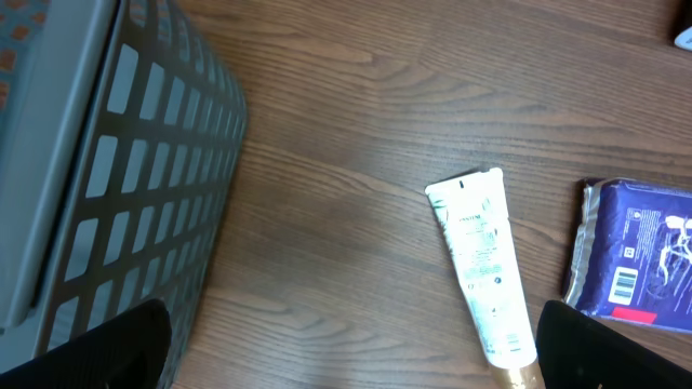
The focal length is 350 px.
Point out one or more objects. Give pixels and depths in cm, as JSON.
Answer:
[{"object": "grey slatted basket", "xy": [129, 185], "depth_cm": 16.7}]

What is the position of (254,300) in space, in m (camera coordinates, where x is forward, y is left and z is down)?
(0.388, 0.103, 0.117)

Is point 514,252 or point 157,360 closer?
point 157,360

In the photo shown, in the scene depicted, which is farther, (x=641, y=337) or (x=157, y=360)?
(x=641, y=337)

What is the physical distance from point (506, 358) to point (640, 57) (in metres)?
0.329

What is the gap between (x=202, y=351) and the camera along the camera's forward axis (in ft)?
1.299

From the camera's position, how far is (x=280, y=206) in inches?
14.94

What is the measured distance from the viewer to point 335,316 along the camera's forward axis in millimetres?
385

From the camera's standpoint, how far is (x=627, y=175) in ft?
1.178

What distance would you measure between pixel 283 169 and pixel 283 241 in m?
0.078

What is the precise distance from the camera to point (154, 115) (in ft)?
0.558

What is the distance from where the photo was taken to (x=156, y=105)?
0.170 meters

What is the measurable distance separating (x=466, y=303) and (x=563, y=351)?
295 mm

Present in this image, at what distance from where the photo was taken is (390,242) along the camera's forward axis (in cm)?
37.6

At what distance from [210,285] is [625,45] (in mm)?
504

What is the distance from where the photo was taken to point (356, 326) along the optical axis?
15.12 inches

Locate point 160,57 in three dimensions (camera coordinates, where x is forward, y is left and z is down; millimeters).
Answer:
(161, 87, -64)
